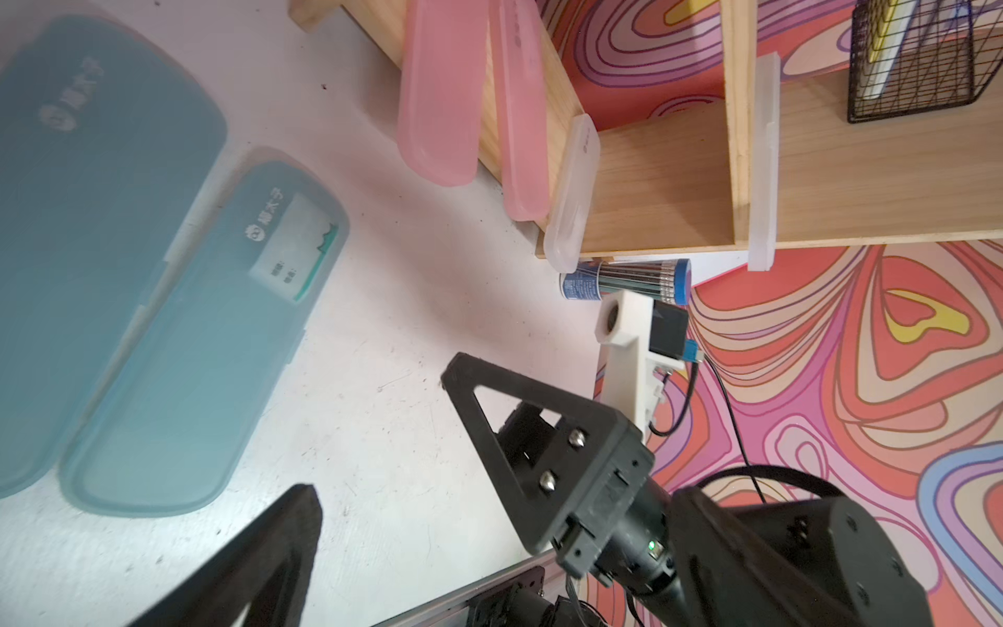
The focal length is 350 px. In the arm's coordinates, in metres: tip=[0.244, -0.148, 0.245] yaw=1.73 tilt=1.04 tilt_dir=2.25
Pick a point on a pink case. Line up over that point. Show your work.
Pink case: pixel (447, 24)
Going straight down, the gripper lands at: (219, 391)
Gap right in the picture ≈ 0.129 m
Gap up in the picture ≈ 0.253 m
Picture right, in the arm's axes = (cos(yaw), sin(yaw)) = (cos(1.73), sin(1.73)) = (-0.159, 0.987)
Picture up, in the arm's axes = (-sin(yaw), cos(yaw)) = (-0.987, -0.159)
Move = gap right · picture right + gap up · picture up = 0.129 · (-0.159, 0.987) + 0.253 · (-0.987, -0.159) = (-0.270, 0.087) m
Target = tip + move = (0.244, -0.148) + (-0.270, 0.087) = (-0.026, -0.061) m
Distance to move = √((-0.270)² + 0.087²) = 0.284 m
Lined up before moving (within 0.02 m)? 0.284 ≥ 0.02, so no
